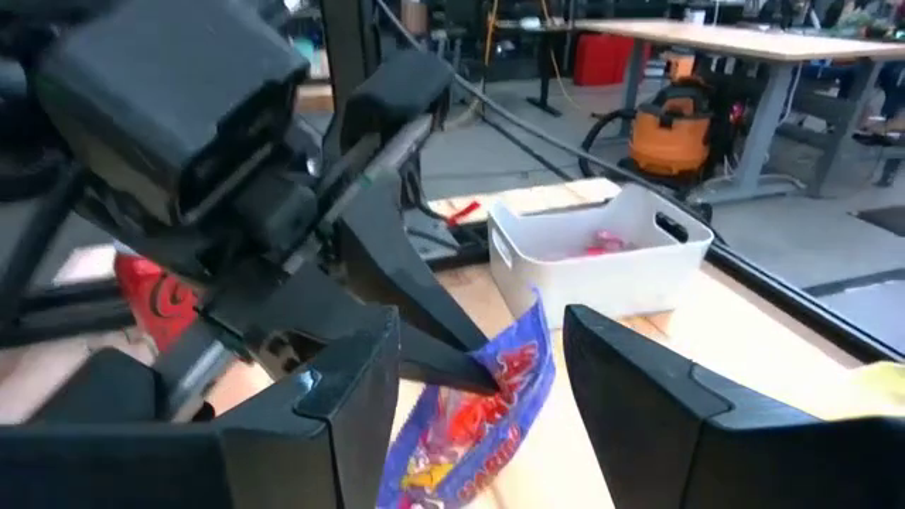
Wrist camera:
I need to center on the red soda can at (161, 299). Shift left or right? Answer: Left.
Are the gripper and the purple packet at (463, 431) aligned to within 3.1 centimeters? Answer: No.
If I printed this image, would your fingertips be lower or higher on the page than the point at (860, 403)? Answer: In the image, the fingertips appear higher than the point at (860, 403).
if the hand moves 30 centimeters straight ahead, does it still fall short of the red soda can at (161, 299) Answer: No.
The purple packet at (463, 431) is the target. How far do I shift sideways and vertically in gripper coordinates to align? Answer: It's 0.7 centimeters to the left and 5.2 centimeters down.
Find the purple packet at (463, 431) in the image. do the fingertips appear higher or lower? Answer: The fingertips are higher in the image.
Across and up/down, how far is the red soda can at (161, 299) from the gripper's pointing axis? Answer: The in-plane displacement from the gripper axis to the red soda can at (161, 299) amounts to 22.3 centimeters to the left and 9.5 centimeters down.
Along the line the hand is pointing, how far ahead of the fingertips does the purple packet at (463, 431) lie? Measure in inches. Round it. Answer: Roughly 1 inch.
